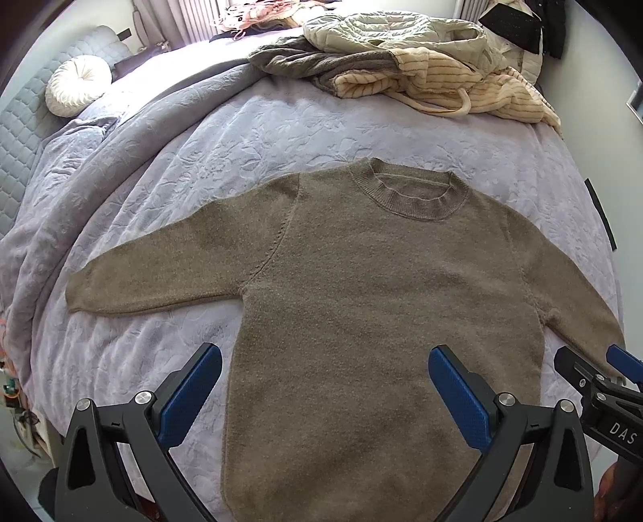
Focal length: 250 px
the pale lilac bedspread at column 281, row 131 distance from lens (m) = 0.375
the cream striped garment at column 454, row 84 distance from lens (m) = 0.352
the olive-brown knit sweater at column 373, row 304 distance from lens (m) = 0.268
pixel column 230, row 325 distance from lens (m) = 0.272
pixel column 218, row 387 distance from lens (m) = 0.245
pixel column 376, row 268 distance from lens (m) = 0.283
